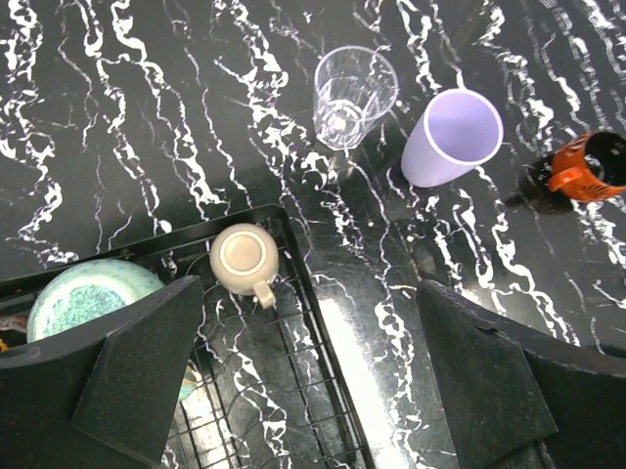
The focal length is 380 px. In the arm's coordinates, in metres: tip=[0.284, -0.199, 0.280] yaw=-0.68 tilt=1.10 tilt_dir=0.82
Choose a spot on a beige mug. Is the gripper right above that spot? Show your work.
Beige mug: pixel (245, 251)
Going straight down, the gripper lands at: (279, 312)
Error right in the image ≈ -0.036 m
Error up in the image ≈ 0.049 m
Image right, in the arm's axes = (cos(yaw), sin(yaw)) = (cos(-0.68), sin(-0.68)) = (0.778, -0.629)
Image up, in the arm's axes = (-sin(yaw), cos(yaw)) = (0.629, 0.778)
Move = error right × image right + error up × image up = -0.036 × (0.778, -0.629) + 0.049 × (0.629, 0.778) = (0.003, 0.061) m
New position = tip + move = (0.284, -0.199) + (0.003, 0.061) = (0.287, -0.138) m
Length of the move = √(0.003² + 0.061²) = 0.061 m
Lined up (within 0.02 m)? 0.061 ≥ 0.02, so no
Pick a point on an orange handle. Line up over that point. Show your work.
Orange handle: pixel (570, 175)
Going straight down, the gripper lands at: (279, 312)
Error right in the image ≈ 0.315 m
Error up in the image ≈ 0.151 m
Image right, in the arm's axes = (cos(yaw), sin(yaw)) = (cos(-0.68), sin(-0.68)) = (0.778, -0.629)
Image up, in the arm's axes = (-sin(yaw), cos(yaw)) = (0.629, 0.778)
Move = error right × image right + error up × image up = 0.315 × (0.778, -0.629) + 0.151 × (0.629, 0.778) = (0.340, -0.081) m
New position = tip + move = (0.284, -0.199) + (0.340, -0.081) = (0.624, -0.280) m
Length of the move = √(0.340² + (-0.081)²) = 0.350 m
Already lined up (within 0.02 m)? 0.350 ≥ 0.02, so no
